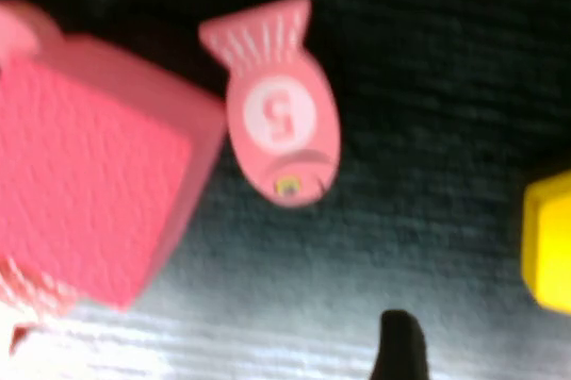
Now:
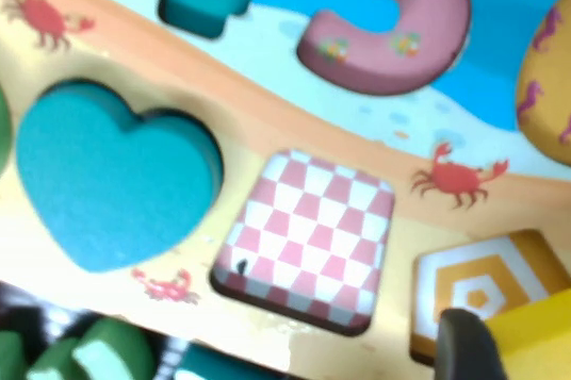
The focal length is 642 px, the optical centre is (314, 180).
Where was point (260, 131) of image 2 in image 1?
out of view
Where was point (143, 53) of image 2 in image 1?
out of view
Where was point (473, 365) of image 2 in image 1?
on the gripper
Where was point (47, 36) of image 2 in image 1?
out of view
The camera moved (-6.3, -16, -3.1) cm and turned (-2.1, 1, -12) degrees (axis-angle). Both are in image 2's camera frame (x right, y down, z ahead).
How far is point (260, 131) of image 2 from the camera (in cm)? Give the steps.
Match in image 1: out of view, so can't triangulate
Estimated depth ~ 10.3 cm
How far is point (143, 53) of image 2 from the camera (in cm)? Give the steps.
Match in image 1: out of view, so can't triangulate
Estimated depth ~ 9.9 cm
